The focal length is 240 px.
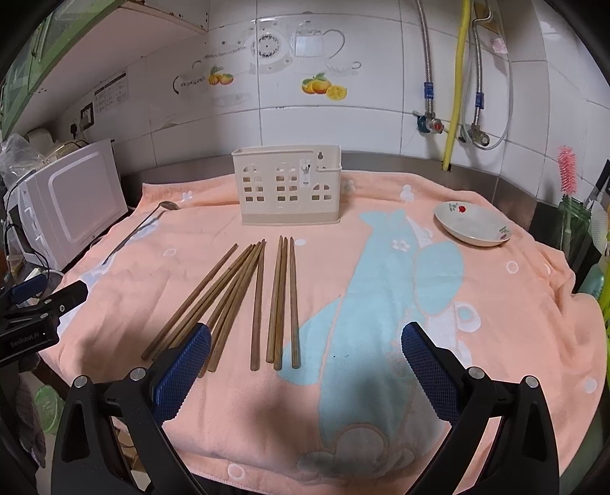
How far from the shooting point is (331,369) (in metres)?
0.20

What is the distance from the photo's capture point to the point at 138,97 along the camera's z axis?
0.41 metres

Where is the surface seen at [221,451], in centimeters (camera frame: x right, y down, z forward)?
(-6.8, 15.9, 13.5)

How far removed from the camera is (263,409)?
0.17m

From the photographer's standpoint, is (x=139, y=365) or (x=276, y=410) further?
(x=139, y=365)

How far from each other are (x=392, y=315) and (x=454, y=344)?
0.09 m

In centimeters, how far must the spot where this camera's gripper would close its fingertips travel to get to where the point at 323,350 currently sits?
11.1

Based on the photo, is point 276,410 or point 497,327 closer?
point 276,410

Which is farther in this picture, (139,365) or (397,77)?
(397,77)

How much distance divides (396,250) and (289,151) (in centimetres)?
24.1

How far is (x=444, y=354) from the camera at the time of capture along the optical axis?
0.07 m

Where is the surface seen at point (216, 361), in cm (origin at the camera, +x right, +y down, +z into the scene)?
(-8.8, 10.3, 20.9)

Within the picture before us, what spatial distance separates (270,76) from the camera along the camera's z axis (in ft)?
1.33

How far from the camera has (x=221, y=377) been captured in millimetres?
196

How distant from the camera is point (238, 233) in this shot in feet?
1.38

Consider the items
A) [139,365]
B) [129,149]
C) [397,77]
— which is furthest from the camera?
[129,149]

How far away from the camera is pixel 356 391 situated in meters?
0.18

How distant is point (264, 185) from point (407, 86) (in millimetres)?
402

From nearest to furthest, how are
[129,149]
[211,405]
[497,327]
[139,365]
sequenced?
[211,405], [139,365], [497,327], [129,149]

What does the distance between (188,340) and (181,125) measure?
24.01 inches

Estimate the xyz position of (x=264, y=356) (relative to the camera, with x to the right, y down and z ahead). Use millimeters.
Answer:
(-39, 97, 217)

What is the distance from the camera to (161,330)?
0.778 feet

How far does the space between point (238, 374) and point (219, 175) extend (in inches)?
18.97

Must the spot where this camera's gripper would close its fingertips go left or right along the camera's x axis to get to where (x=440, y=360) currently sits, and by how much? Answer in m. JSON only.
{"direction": "right", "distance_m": 0.050}

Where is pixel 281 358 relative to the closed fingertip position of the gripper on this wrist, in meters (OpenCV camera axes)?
(-0.024, 0.061, 0.087)

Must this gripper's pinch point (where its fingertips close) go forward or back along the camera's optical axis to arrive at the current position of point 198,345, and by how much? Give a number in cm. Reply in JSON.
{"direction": "back", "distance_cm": 3.8}

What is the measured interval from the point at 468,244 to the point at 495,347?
24.0 centimetres
